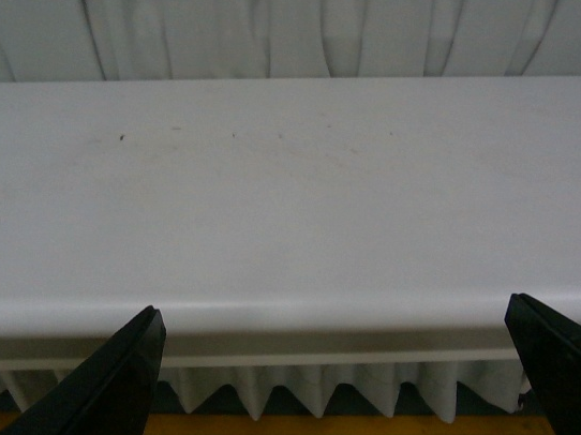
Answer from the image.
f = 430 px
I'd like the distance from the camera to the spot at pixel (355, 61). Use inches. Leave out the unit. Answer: 23.1
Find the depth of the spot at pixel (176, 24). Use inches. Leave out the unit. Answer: 20.7
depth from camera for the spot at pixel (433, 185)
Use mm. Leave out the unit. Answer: 397
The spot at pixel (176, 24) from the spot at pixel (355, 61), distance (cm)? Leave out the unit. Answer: 24.1
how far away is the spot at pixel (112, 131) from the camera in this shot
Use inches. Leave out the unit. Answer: 19.2
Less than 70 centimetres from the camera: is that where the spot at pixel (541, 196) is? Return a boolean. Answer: true
